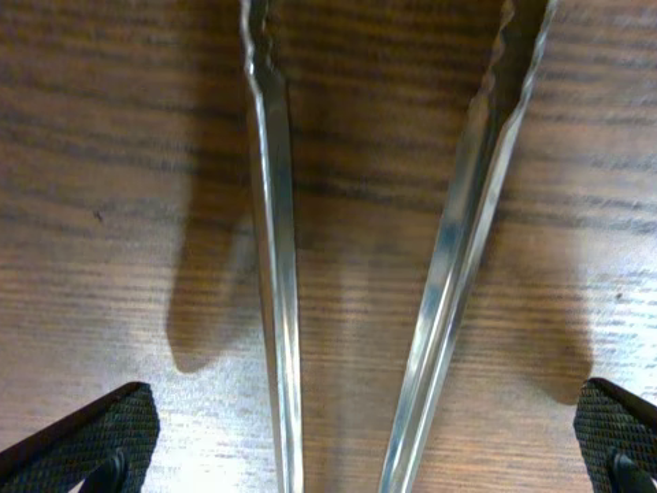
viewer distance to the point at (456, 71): 6.8 cm.
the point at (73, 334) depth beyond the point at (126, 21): 3.5 cm.
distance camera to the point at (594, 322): 8.5 cm.
